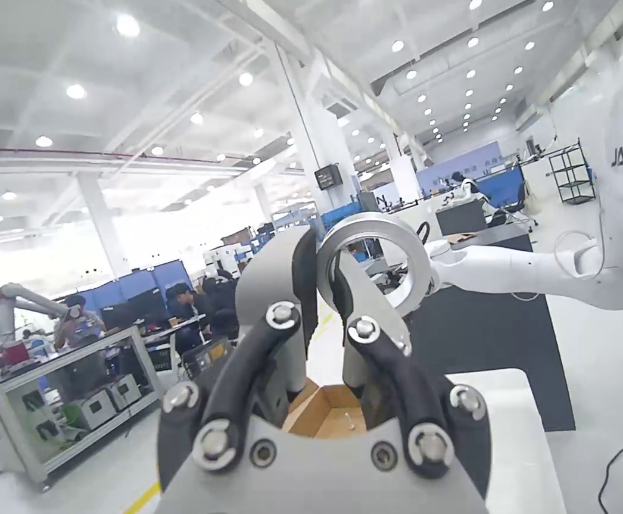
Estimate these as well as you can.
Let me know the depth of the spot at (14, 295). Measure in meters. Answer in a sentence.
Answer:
By my estimate, the spot at (14, 295) is 2.54 m from the camera.
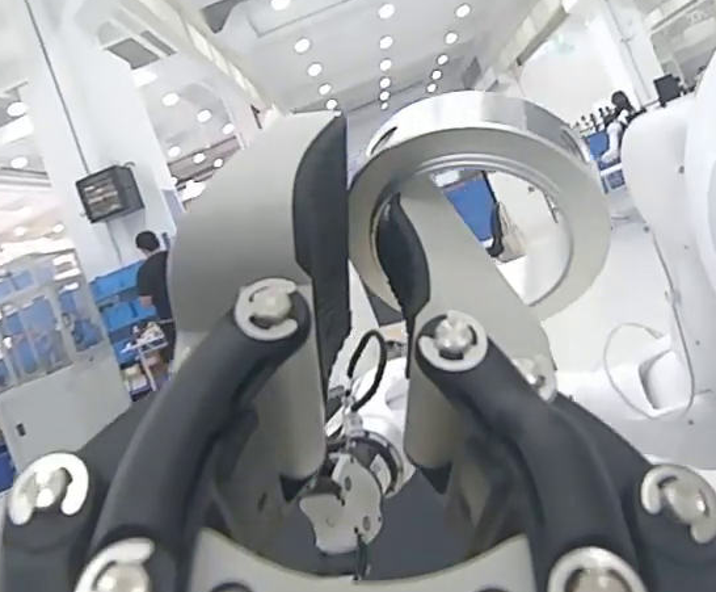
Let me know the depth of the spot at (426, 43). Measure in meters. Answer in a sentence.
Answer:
By my estimate, the spot at (426, 43) is 7.88 m from the camera.
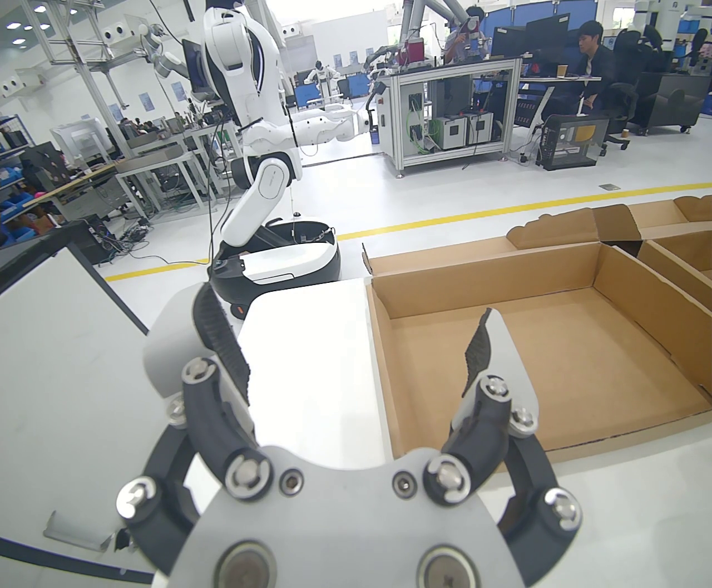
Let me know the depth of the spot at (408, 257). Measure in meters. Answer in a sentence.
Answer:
By my estimate, the spot at (408, 257) is 0.59 m from the camera.
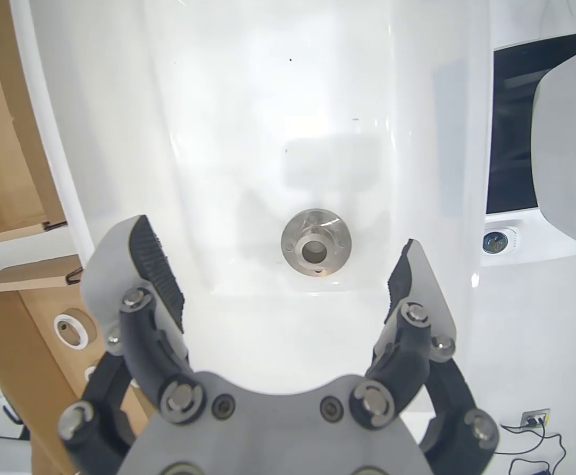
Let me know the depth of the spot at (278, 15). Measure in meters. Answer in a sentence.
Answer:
By my estimate, the spot at (278, 15) is 0.16 m from the camera.
